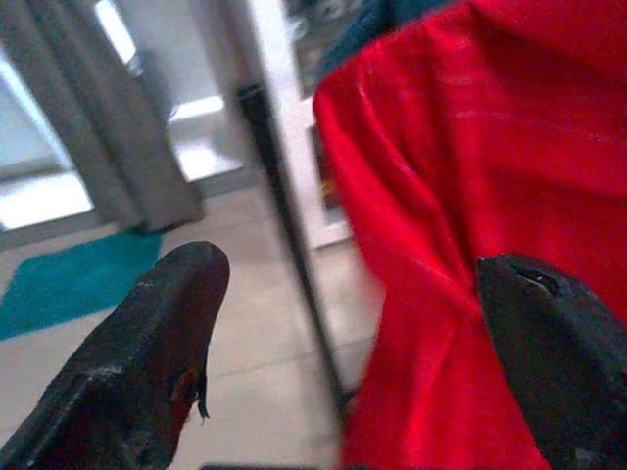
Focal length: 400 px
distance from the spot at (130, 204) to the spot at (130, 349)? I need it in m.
1.133 metres
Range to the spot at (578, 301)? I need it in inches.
2.8 inches
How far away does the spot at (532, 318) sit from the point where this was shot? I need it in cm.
7.7 centimetres
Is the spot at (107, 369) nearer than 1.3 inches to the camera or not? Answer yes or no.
no
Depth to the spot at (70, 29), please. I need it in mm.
837 millimetres
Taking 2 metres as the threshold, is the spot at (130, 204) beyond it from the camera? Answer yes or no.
no
